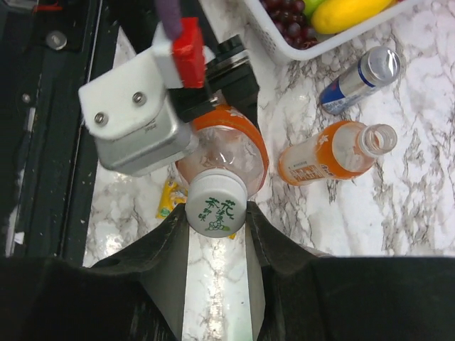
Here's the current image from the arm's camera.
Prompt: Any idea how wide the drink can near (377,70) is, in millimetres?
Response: 45 mm

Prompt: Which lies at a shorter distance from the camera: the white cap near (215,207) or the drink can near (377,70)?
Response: the white cap

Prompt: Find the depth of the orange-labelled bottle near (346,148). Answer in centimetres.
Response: 27.6 cm

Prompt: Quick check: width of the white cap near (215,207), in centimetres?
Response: 2.8 cm

